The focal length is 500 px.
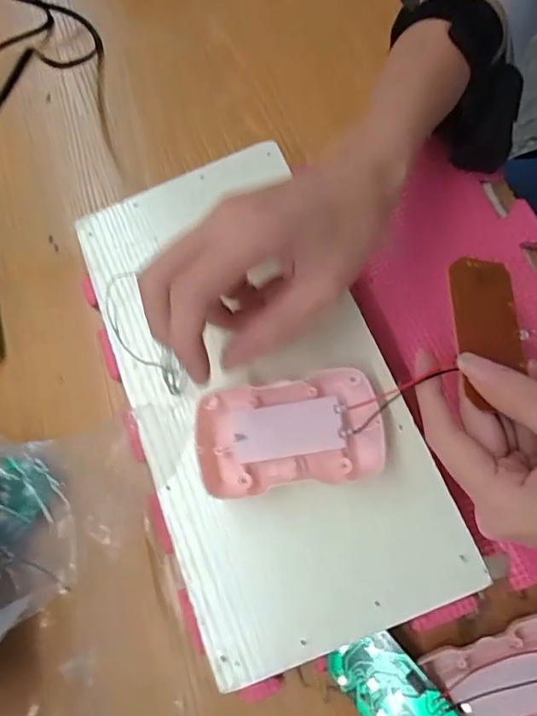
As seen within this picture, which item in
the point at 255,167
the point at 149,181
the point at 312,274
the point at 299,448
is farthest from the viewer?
the point at 149,181

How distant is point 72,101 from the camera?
40.0cm

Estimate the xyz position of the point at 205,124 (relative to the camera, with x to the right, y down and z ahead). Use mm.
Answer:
(-48, -180, 384)

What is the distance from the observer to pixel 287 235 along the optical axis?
0.204 m

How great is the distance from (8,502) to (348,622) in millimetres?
206

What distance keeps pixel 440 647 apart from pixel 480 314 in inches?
6.90

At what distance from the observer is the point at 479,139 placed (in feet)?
1.036

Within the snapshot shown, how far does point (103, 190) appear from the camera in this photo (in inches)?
14.99

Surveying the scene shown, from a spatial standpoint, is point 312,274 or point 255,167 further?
point 255,167

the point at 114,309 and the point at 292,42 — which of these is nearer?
the point at 114,309

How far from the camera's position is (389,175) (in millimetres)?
236

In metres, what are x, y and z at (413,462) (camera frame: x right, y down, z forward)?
(0.071, 0.051, 0.244)

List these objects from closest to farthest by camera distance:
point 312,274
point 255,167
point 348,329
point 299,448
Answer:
1. point 312,274
2. point 299,448
3. point 348,329
4. point 255,167

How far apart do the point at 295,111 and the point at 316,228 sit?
209mm

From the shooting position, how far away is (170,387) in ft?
0.874

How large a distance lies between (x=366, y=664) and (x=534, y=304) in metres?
0.228

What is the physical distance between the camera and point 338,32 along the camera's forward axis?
16.21 inches

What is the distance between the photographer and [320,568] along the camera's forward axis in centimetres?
23.7

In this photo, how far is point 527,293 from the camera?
0.310 metres

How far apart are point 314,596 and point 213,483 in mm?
70

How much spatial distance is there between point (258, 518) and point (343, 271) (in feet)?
0.412

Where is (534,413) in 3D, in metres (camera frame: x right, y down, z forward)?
(0.107, 0.023, 0.201)

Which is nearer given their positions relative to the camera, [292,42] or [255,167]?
[255,167]
